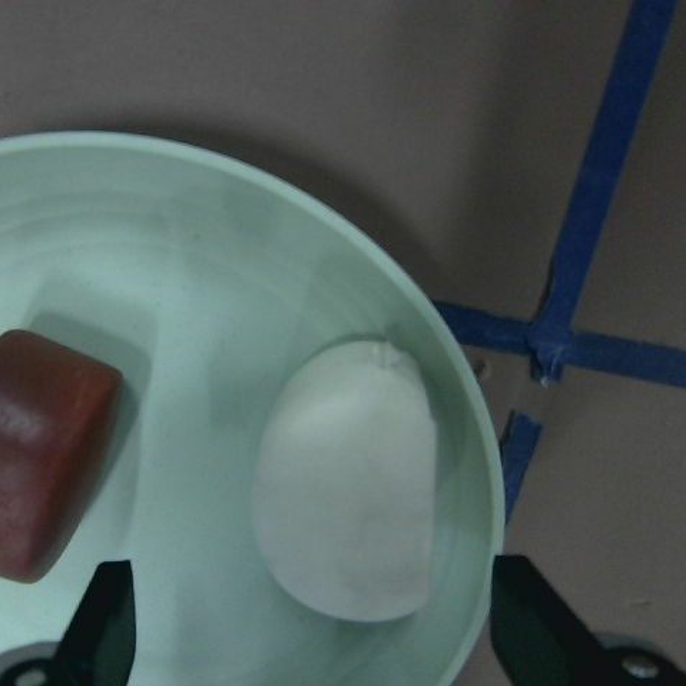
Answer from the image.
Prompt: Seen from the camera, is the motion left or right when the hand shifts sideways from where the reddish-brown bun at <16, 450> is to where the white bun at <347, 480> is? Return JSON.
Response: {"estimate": "right"}

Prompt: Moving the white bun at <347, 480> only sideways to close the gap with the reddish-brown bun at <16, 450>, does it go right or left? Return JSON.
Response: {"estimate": "left"}

